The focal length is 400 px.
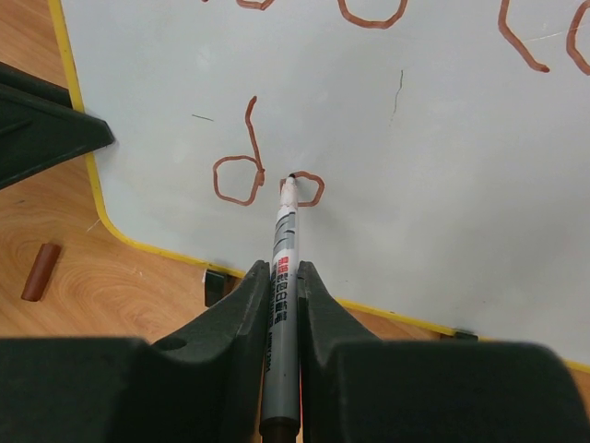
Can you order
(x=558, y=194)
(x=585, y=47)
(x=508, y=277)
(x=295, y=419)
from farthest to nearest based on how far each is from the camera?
(x=508, y=277) → (x=558, y=194) → (x=585, y=47) → (x=295, y=419)

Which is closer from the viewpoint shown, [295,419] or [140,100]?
[295,419]

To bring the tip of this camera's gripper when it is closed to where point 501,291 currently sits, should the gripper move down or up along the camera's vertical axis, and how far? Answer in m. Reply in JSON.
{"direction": "down", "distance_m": 0.020}

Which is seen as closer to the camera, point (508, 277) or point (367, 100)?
point (367, 100)

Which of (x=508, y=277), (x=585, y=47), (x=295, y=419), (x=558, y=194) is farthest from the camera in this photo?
(x=508, y=277)

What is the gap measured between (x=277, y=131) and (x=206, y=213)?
0.071m

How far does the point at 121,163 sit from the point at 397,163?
148 mm

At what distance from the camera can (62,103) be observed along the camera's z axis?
8.13 inches

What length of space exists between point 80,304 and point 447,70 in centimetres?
27.6

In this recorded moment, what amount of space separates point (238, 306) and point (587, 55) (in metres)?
0.152

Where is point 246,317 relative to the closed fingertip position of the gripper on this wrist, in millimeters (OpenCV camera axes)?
(-8, 4, -57)

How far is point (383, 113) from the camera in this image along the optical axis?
0.171 meters

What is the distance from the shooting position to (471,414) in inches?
1.19

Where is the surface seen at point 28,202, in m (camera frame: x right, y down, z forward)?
(-0.203, -0.014, 0.302)

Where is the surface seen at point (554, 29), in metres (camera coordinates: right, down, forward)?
(0.093, -0.069, 0.138)

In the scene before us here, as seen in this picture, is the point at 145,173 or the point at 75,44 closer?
the point at 75,44

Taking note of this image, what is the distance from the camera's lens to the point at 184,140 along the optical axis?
0.658 ft

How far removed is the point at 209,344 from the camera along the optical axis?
0.074 metres

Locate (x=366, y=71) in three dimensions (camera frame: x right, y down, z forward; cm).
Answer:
(2.9, -6.1, 16.1)

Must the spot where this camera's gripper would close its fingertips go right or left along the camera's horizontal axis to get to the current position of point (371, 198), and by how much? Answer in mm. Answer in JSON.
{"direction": "right", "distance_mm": 42}

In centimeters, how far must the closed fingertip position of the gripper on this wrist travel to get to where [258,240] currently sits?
8.6

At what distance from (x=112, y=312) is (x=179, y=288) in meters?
0.049

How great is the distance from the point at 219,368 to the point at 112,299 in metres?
0.259

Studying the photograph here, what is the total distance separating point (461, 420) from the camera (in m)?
0.030

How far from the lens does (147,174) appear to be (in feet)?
0.722

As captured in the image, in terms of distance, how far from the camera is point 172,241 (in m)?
0.250

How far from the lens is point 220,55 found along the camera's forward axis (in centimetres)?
16.9
